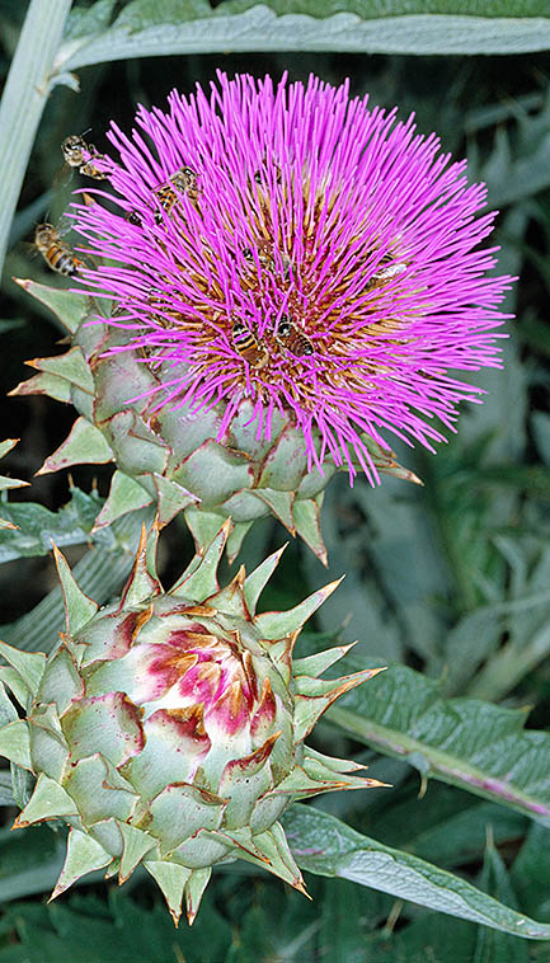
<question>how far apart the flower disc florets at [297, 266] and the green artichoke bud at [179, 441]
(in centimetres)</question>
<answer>4</answer>
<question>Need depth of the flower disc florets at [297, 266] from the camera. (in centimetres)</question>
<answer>32</answer>
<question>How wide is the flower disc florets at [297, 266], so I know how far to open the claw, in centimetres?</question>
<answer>9</answer>
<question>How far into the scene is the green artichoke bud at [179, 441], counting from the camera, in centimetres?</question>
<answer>31</answer>
